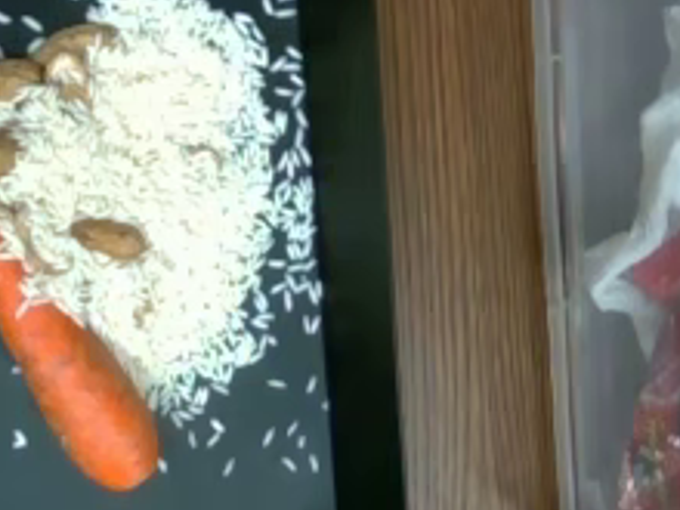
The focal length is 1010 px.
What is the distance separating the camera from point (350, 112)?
34.4 cm

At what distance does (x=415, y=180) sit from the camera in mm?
357

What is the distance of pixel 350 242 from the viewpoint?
347mm

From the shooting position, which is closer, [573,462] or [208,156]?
[208,156]

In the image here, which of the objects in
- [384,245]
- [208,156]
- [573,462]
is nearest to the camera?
[208,156]

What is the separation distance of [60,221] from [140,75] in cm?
5.3

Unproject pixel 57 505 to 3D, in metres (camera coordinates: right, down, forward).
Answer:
(-0.093, 0.083, 0.318)

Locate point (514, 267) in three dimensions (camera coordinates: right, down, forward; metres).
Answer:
(0.059, 0.005, 0.373)

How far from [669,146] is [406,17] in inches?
3.63

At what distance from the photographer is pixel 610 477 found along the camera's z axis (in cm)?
37.1

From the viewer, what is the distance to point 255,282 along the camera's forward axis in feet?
1.099

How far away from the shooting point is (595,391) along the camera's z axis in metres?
0.372

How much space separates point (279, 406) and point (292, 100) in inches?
4.00

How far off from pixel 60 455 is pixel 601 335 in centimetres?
19.1

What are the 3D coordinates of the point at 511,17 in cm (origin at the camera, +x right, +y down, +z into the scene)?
(5.5, -7.8, 36.5)

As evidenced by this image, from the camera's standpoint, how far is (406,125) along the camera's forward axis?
354mm

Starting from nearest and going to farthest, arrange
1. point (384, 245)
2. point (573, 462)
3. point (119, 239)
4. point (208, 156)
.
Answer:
1. point (119, 239)
2. point (208, 156)
3. point (384, 245)
4. point (573, 462)

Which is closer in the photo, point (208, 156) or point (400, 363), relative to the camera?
point (208, 156)

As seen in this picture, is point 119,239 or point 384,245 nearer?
point 119,239

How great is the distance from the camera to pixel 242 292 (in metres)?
0.333

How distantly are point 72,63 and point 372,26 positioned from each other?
10.0cm

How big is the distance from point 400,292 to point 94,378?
11.4 cm

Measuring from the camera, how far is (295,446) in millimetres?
346
